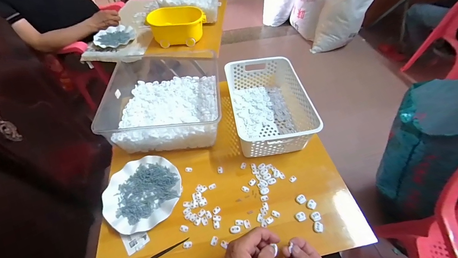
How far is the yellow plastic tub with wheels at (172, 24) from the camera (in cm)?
90.9
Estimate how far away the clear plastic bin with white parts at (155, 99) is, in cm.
62.5
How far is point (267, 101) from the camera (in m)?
0.57
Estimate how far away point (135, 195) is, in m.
0.51
